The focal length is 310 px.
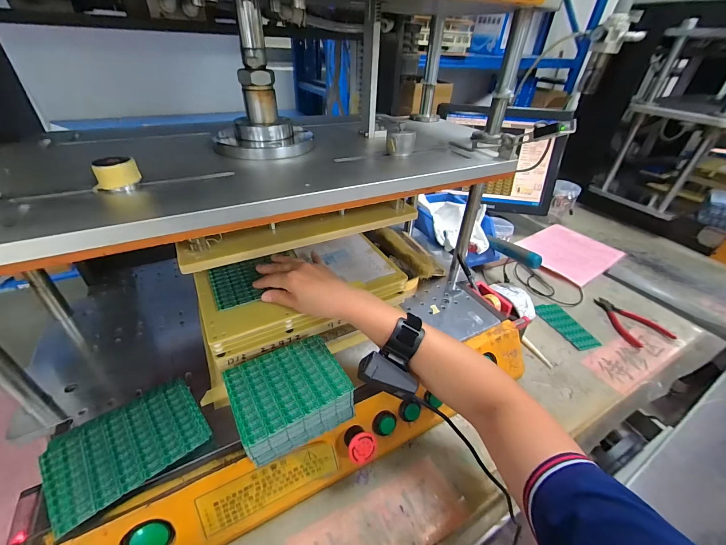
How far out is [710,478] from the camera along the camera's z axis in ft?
1.80

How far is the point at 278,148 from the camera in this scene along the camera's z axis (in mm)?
423

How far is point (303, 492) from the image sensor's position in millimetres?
391

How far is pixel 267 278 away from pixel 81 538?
0.31 metres

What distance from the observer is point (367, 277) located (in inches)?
19.49

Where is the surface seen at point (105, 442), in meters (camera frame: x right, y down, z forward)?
(-0.280, 0.186, 0.343)

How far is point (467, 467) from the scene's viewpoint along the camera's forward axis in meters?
0.44

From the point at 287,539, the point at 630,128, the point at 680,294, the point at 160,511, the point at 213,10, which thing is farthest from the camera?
the point at 630,128

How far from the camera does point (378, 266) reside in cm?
51.4

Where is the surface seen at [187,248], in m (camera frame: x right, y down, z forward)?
(-0.189, -0.026, 0.338)

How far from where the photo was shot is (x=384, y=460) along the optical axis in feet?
1.45

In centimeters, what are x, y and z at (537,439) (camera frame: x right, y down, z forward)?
(17.7, 17.0, 31.9)

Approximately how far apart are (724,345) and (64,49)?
234.4 centimetres

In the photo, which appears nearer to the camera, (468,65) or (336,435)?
(336,435)

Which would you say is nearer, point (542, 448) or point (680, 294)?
point (542, 448)

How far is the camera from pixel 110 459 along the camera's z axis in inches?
13.01

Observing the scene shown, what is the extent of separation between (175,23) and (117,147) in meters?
0.21

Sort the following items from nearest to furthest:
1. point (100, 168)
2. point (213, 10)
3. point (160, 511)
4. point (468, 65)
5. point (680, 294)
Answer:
point (100, 168) → point (160, 511) → point (213, 10) → point (680, 294) → point (468, 65)

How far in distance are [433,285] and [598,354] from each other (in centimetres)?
34.2

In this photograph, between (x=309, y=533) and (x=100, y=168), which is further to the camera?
(x=309, y=533)

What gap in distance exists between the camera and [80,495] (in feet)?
0.99

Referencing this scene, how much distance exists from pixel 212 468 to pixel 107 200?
30.0cm

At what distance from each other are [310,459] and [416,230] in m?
0.58
